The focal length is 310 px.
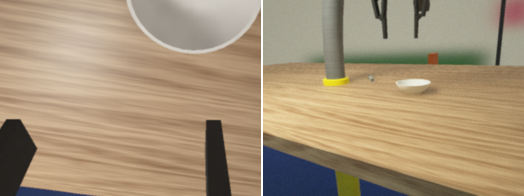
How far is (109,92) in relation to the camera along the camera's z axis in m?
0.318

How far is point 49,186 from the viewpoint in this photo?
462 mm

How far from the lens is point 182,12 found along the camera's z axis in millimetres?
238

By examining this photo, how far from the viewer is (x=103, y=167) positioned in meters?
0.409

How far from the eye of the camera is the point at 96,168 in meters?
0.413

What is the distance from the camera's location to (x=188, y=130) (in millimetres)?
336

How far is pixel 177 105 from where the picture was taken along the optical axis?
0.313m

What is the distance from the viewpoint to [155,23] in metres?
0.234

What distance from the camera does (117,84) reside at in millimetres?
309
